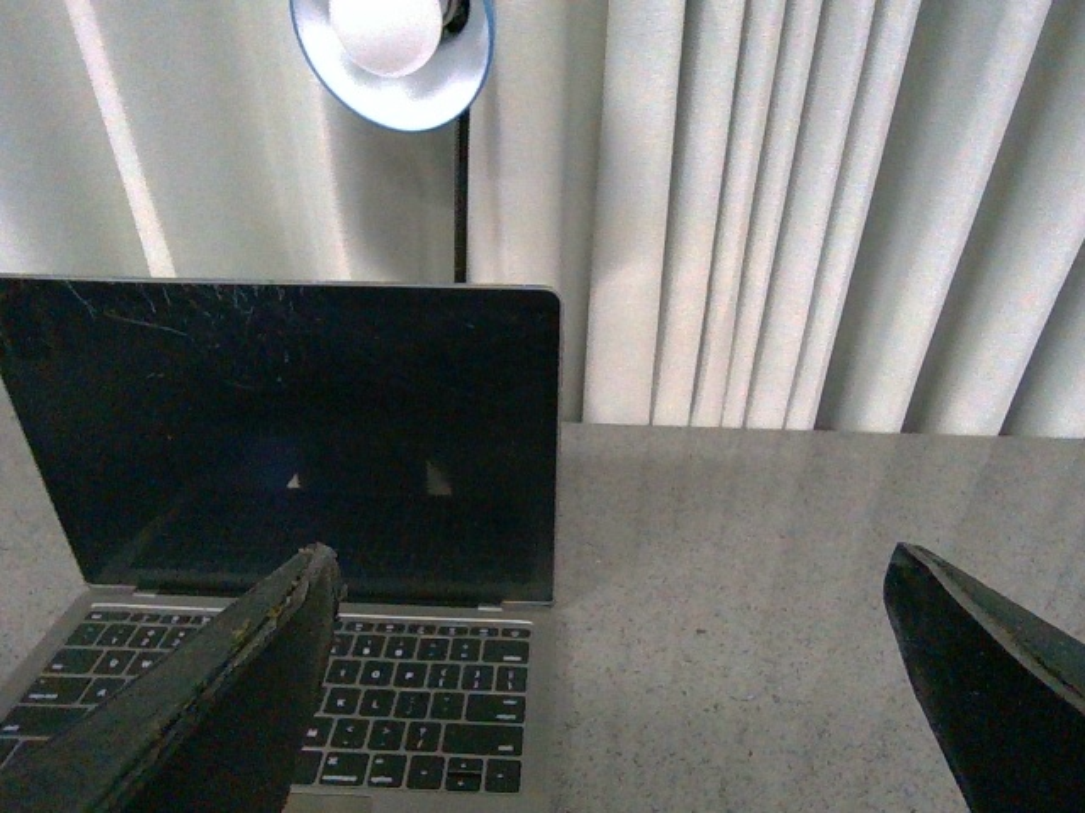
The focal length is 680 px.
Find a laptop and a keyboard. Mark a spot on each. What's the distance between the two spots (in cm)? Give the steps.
Laptop: pixel (216, 427), depth ≈ 37.0 cm
Keyboard: pixel (424, 703), depth ≈ 36.9 cm
Offset in the image plane ≈ 19.1 cm
Depth offset = 37.0 - 36.9 = 0.1 cm
Total distance = √(offset in the image plane² + depth offset²) = √(19.1² + 0.1²) = 19.1 cm
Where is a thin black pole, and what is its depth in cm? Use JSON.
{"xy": [461, 168], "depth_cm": 48.0}
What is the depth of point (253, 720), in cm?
7.7
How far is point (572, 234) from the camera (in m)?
0.577
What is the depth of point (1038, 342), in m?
0.598
